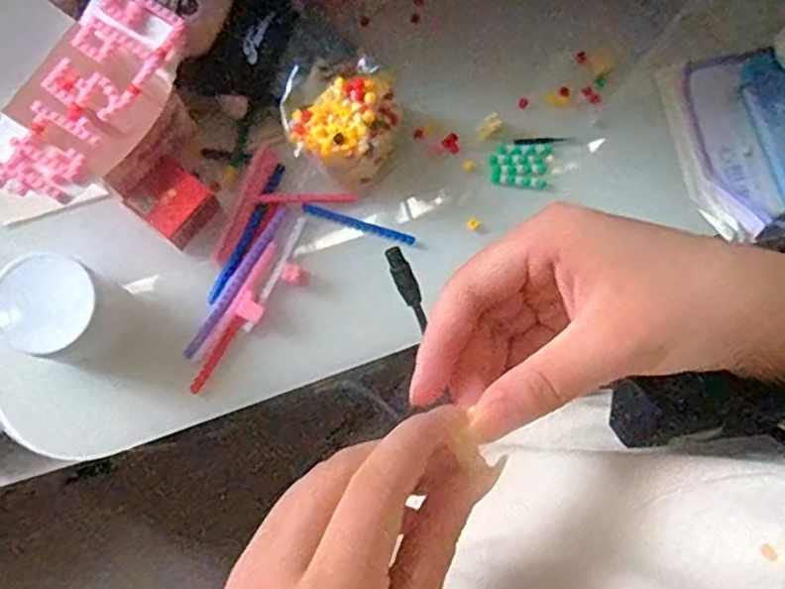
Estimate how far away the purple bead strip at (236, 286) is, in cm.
57.8
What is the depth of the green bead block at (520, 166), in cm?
62.3
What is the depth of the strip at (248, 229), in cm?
58.8
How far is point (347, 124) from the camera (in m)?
0.537
